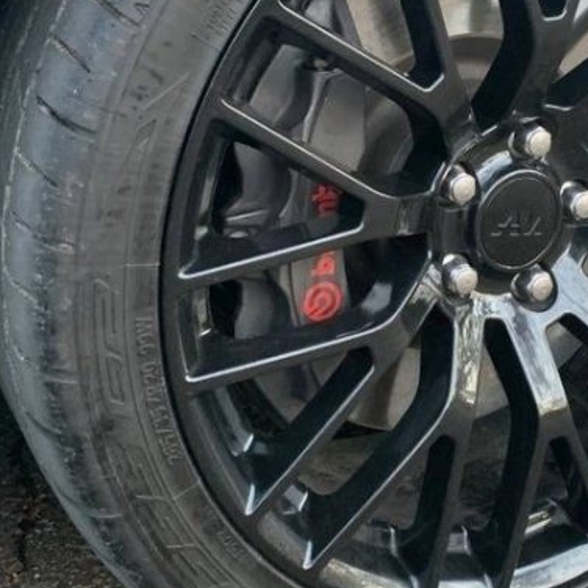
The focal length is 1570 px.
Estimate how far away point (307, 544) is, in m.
1.130
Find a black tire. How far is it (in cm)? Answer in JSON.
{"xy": [158, 58], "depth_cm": 100.0}
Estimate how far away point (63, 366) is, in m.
1.029
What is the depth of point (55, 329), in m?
1.021
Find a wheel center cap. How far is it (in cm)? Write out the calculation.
Pixel: (518, 219)
Endpoints: (498, 266), (538, 172)
Size in pixels = √((538 - 498)² + (266 - 172)²) = 102 px
Physical size ≈ 7.5 cm
Distance from the camera = focal length × physical size / size in pixels = 1570 × 7.5 / 102 = 115.4 cm
